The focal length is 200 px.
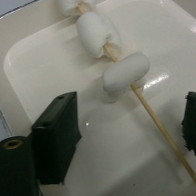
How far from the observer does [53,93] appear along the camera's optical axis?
0.123 m

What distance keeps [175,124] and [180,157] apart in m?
0.020

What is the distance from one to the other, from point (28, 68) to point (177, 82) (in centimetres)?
9.7

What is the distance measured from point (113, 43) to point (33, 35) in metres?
0.063

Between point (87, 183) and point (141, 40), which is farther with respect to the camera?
point (141, 40)

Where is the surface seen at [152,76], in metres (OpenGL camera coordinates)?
(0.035, 0.014, -0.123)

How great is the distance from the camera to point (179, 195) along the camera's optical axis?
0.091m

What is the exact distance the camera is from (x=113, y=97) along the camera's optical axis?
11.5cm

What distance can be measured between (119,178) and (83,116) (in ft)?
0.128

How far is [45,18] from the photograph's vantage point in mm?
145

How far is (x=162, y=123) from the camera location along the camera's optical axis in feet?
0.356

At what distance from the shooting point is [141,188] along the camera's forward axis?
9.5 centimetres

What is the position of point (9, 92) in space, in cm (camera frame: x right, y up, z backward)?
(-5.2, 0.3, -12.0)

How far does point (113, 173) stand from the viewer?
0.325 ft

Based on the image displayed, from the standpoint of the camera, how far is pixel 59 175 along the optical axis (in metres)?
0.069

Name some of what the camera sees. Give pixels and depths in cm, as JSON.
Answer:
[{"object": "wooden skewer", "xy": [164, 131], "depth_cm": 9.8}]
